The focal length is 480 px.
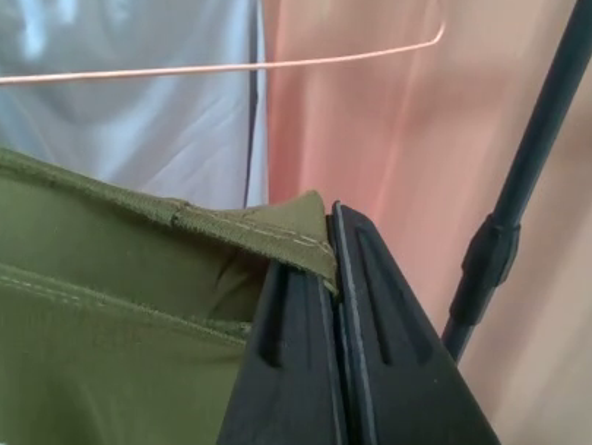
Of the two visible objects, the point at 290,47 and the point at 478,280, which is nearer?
the point at 478,280

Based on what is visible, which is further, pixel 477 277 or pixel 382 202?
pixel 382 202

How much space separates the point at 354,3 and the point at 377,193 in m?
0.265

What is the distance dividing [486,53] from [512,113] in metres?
0.084

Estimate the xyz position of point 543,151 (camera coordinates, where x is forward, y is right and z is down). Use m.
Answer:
(0.305, 0.159, -0.046)

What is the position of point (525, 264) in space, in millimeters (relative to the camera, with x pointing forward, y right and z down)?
(700, 342, 62)

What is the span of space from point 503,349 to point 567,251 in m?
0.209

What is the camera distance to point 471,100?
615 mm

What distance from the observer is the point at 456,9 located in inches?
22.45

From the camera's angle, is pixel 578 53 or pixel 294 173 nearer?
pixel 578 53

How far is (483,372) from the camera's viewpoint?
819 millimetres

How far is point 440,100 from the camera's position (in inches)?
24.61

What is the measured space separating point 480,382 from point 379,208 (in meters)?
0.377

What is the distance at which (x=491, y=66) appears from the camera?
1.932 ft

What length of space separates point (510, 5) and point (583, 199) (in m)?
0.272

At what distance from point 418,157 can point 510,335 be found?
344 millimetres

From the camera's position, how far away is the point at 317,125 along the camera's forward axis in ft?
2.279

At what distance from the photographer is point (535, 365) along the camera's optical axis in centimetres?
78.3

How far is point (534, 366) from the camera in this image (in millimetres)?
785

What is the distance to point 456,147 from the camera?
65.0 centimetres

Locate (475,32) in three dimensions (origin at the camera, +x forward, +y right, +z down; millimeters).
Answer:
(576, 217, -228)
